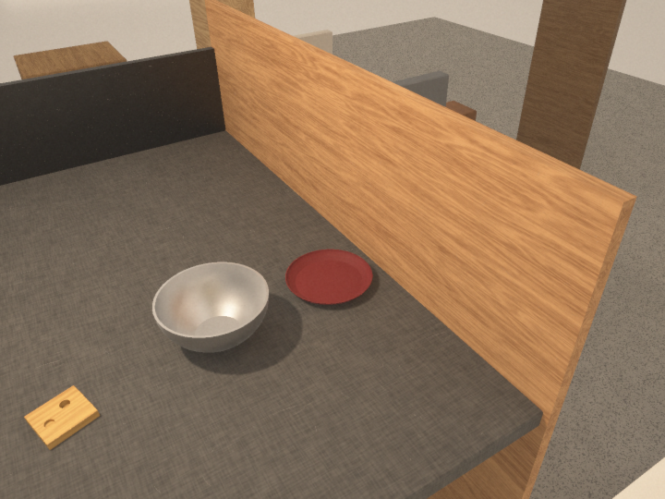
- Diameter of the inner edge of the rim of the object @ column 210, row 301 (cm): 16
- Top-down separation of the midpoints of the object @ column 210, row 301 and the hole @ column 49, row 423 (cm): 25
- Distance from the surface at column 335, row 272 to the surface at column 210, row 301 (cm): 22
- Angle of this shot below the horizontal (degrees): 36
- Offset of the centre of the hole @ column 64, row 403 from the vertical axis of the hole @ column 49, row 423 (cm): 3
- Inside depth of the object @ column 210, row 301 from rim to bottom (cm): 7
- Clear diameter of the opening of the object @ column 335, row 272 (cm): 14
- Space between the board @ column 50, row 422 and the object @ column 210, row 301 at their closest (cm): 12
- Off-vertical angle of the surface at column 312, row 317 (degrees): 90
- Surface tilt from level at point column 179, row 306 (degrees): 54
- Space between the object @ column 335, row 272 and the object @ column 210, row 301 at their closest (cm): 6
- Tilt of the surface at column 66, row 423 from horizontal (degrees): 1
